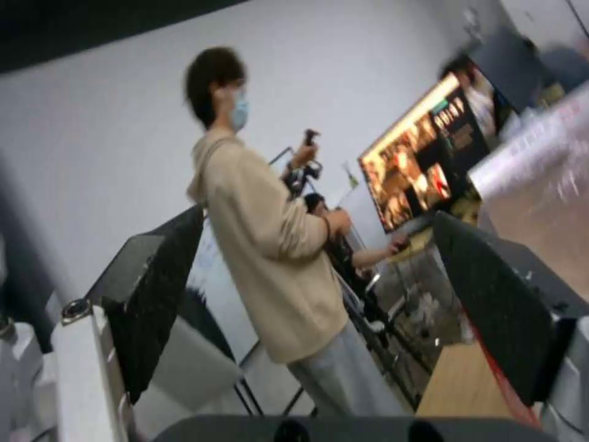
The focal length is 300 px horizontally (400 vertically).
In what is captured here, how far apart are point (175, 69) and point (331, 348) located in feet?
9.401

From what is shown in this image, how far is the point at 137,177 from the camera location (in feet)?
8.776

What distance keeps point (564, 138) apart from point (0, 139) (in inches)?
126.91

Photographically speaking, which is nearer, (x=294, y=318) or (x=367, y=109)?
(x=294, y=318)

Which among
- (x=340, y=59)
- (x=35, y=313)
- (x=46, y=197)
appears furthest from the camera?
(x=340, y=59)

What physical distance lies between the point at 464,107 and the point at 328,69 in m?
2.809

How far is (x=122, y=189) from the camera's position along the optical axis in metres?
2.609

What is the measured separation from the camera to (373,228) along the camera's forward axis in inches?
139.15

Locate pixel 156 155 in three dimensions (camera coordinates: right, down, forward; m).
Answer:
(-1.288, -0.472, 2.779)

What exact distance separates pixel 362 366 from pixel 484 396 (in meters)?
0.486

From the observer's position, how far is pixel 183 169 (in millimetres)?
2846

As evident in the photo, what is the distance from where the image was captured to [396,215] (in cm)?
162.0

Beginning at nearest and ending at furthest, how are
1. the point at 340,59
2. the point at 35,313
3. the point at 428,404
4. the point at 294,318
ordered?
the point at 35,313
the point at 428,404
the point at 294,318
the point at 340,59

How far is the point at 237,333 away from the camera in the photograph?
98.50 inches

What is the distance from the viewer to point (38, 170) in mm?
2371

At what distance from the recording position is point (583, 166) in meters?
0.420

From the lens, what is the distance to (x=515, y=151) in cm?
44.7

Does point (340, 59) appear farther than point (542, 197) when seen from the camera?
Yes

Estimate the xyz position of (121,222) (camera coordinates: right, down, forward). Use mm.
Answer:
(-1489, 3, 2564)

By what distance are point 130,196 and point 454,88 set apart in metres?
2.542

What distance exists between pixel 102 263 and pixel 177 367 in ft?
4.622

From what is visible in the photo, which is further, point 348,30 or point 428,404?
point 348,30

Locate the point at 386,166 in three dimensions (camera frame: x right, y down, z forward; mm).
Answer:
(509, -229, 1621)
